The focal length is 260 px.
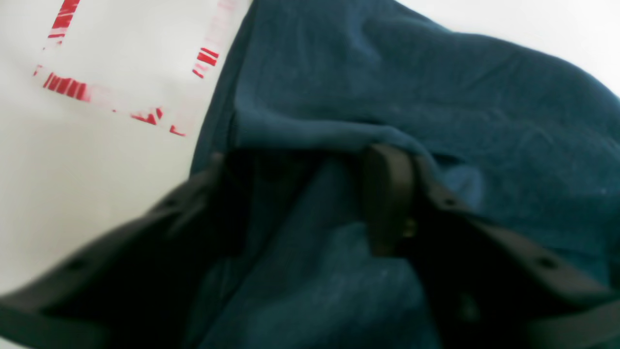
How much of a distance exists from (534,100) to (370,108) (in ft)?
0.244

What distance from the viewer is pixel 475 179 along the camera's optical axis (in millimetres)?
117

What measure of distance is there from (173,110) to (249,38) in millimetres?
52

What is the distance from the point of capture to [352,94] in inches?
4.66

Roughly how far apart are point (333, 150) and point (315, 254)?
0.141ft

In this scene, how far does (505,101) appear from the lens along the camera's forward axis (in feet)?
0.388

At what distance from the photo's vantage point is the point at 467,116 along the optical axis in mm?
118

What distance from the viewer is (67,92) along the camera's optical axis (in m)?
0.131

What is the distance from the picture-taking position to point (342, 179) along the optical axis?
0.111m

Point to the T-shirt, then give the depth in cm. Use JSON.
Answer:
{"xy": [436, 87], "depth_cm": 11.9}

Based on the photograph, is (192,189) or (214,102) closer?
(192,189)

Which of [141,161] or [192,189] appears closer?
[192,189]

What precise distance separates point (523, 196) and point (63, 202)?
0.215 m

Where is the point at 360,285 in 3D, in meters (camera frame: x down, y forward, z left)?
(0.044, 0.106, -0.018)

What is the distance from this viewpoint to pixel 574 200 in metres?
0.109

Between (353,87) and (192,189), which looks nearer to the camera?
(192,189)

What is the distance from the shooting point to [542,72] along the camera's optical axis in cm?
11.4

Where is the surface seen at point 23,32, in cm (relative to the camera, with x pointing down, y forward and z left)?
(-7.6, 13.5, 15.4)
